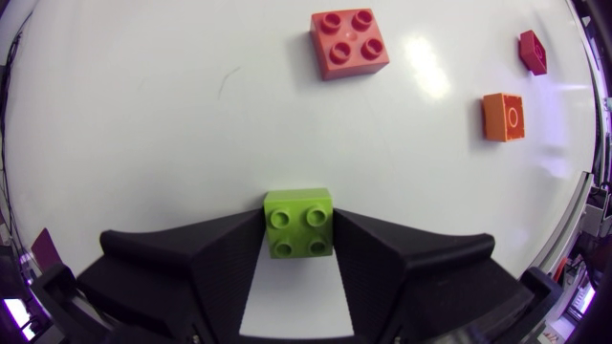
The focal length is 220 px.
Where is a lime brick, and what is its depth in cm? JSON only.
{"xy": [298, 223], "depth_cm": 9.4}
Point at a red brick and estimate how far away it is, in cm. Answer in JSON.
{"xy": [349, 43], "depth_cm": 8.9}
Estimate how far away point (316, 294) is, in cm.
12.2
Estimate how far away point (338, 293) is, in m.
0.122
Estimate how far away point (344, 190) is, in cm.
11.5
